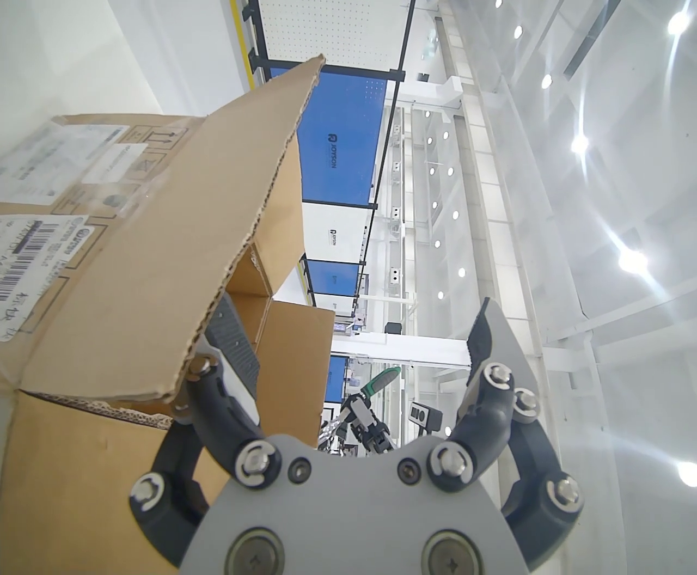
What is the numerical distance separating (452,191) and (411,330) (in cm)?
375.1

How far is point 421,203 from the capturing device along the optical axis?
24.072ft

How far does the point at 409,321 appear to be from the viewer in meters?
6.971

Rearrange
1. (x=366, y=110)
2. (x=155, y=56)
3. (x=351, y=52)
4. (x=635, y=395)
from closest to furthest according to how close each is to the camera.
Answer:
(x=155, y=56) < (x=351, y=52) < (x=366, y=110) < (x=635, y=395)

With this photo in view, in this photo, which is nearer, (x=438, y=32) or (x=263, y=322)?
(x=263, y=322)

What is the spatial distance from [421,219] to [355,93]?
5.517 metres

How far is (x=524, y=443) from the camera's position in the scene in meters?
0.073

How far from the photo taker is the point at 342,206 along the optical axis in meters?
3.242

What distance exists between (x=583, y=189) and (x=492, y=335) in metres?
5.527

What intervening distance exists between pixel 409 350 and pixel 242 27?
18.436ft

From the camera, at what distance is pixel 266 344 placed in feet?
1.421

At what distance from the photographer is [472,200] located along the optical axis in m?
5.888

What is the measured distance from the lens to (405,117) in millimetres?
7456

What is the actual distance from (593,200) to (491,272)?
1986 mm

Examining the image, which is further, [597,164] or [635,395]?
[597,164]

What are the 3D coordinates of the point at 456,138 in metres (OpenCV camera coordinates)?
(2.567, -3.859, 6.581)

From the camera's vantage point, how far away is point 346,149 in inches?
100.59

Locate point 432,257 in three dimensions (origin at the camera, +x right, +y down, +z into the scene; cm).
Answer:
(206.8, -82.4, 701.5)

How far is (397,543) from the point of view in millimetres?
45

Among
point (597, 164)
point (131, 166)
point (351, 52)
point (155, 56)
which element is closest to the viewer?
point (131, 166)

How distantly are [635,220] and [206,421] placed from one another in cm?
509.6

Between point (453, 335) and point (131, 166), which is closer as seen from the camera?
point (131, 166)

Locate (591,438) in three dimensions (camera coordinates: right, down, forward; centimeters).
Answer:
(356.8, 229.4, 365.0)
